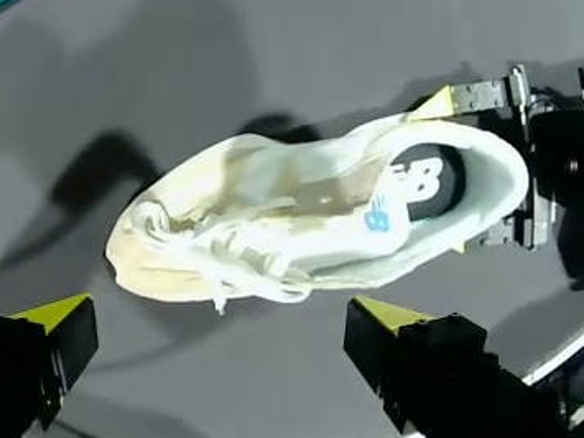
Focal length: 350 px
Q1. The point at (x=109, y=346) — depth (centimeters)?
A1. 30.5 centimeters from the camera.

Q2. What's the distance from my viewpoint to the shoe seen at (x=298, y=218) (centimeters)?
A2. Depth: 18.7 centimeters.

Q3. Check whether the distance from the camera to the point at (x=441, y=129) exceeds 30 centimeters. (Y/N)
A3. N

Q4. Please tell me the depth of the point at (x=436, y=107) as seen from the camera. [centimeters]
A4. 22.4 centimeters or so.

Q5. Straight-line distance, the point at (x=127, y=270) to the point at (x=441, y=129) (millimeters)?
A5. ~225 millimeters

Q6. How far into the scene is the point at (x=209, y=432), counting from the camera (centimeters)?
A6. Looks like 34.7 centimeters.

